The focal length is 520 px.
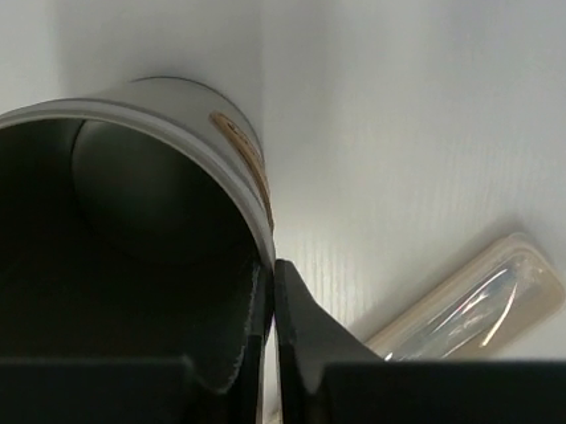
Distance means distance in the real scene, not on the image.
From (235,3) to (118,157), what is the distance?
101 millimetres

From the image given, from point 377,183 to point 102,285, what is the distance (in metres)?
0.156

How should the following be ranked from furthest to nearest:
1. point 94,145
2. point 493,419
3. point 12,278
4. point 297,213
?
point 297,213 → point 94,145 → point 12,278 → point 493,419

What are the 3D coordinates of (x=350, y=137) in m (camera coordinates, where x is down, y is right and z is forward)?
(-0.041, 0.037, 0.287)

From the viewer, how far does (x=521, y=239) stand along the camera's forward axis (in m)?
0.296

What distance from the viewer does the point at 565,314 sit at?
1.029 feet

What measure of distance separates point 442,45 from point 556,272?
0.146 metres

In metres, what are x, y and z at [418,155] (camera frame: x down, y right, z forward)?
(-0.031, 0.075, 0.289)

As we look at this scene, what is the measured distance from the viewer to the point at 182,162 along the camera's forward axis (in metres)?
0.255

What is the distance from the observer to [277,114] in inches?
11.20

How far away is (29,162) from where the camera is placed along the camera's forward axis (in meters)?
0.212

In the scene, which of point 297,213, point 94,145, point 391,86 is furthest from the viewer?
point 297,213

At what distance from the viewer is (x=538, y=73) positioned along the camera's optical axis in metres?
0.274

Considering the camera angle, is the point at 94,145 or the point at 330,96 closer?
the point at 94,145

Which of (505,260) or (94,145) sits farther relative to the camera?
(505,260)

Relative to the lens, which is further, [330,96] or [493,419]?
[330,96]

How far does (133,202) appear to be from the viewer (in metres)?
0.256

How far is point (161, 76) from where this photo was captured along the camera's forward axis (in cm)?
28.0

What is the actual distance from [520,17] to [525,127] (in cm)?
5.8

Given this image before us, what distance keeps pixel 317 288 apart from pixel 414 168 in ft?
0.296

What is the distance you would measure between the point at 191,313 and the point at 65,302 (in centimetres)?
5.3

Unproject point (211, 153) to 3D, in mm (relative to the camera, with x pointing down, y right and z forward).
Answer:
(-17, -21, 152)

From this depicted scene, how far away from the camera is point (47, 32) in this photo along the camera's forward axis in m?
0.275
